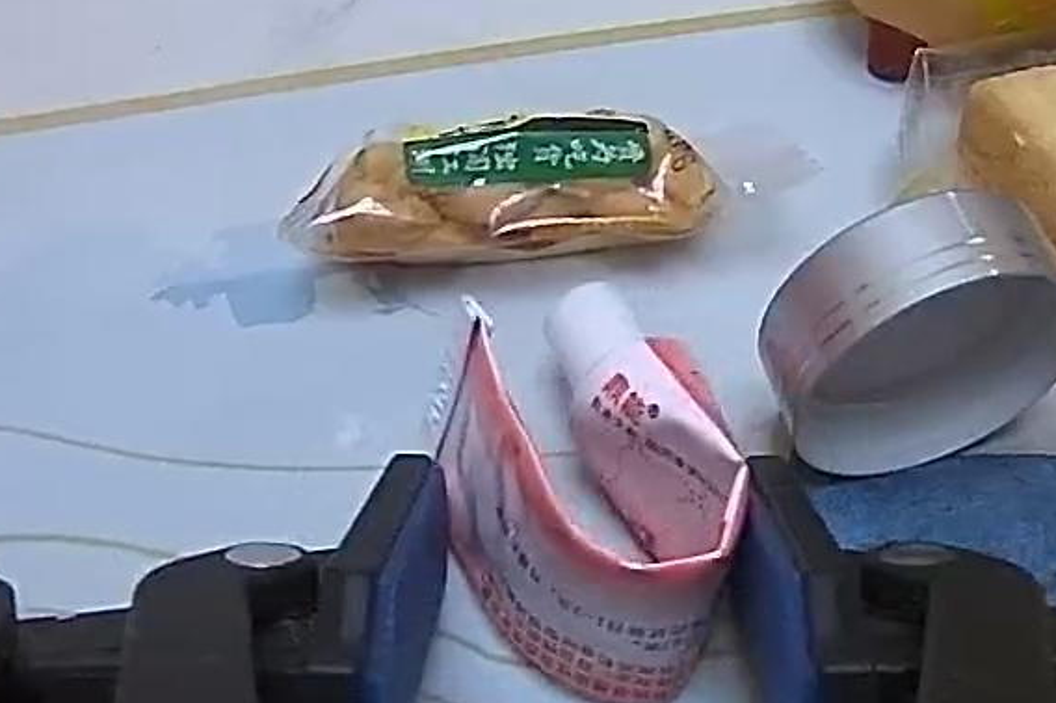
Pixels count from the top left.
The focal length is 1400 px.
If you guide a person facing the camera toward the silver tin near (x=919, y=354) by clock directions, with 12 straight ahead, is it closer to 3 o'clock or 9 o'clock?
9 o'clock

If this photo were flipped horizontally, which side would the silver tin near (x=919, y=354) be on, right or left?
left

